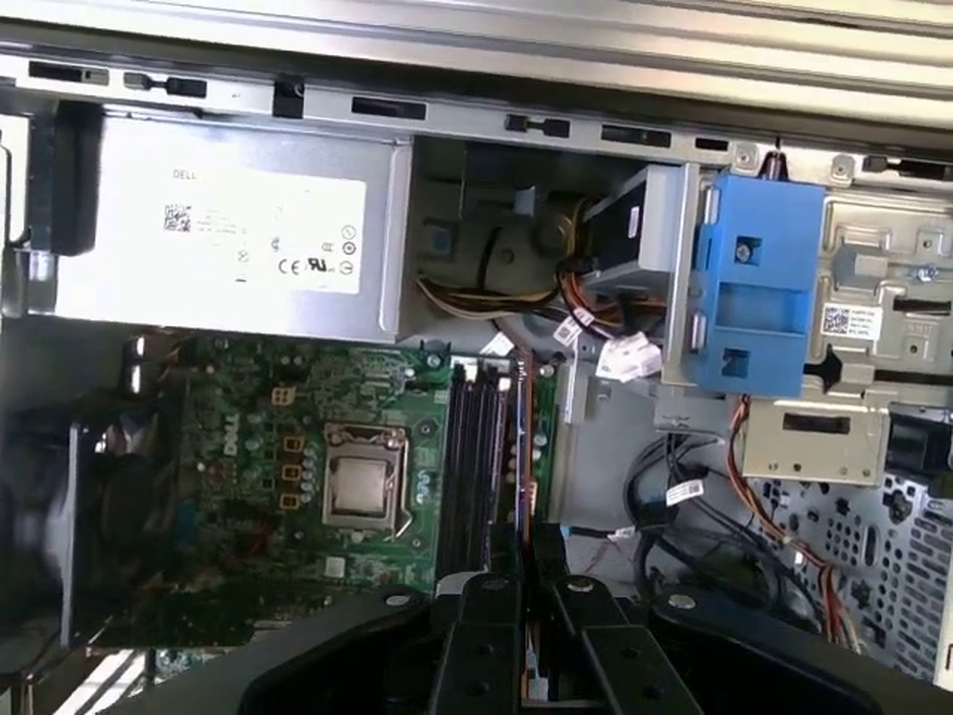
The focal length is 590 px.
Judging from the image, the blue drive bracket is about 81mm long.
To grasp the blue drive bracket, the gripper must open about 43mm.
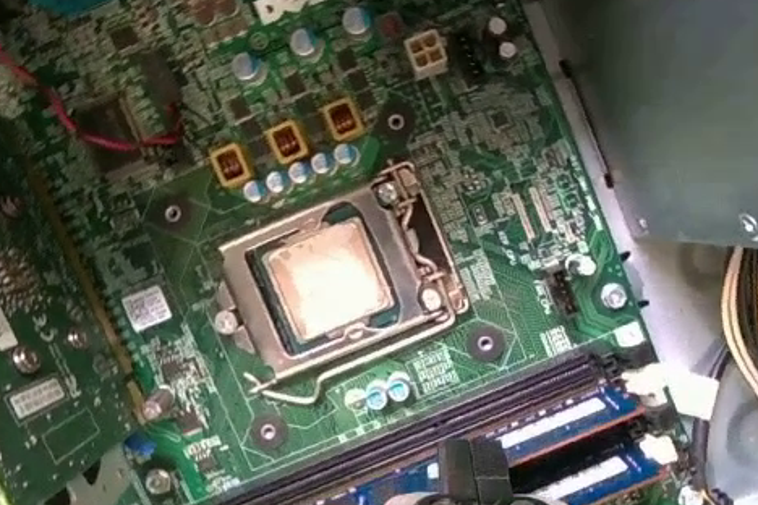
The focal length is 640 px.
Judging from the image, the CPU socket is about 72mm long.
To grasp the CPU socket, the gripper must open about 51mm.
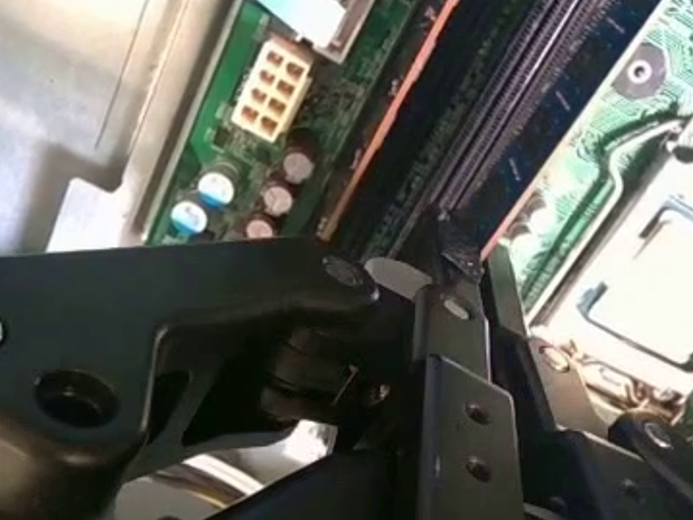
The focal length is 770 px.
Judging from the image, the white connector at (278, 84) is about 21mm long.
To grasp the white connector at (278, 84), the gripper must open about 12mm.
